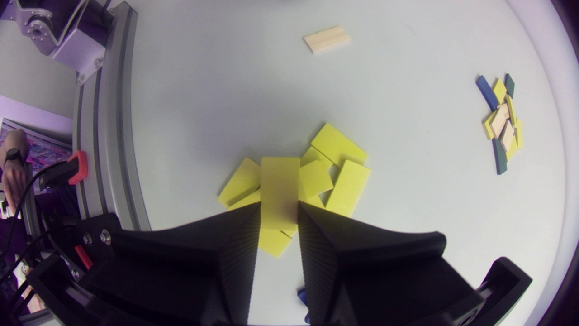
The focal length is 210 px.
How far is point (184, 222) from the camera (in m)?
0.160
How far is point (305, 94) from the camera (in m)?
0.163
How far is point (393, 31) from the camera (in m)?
0.163
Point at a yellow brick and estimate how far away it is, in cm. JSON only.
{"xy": [330, 141], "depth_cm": 15.1}
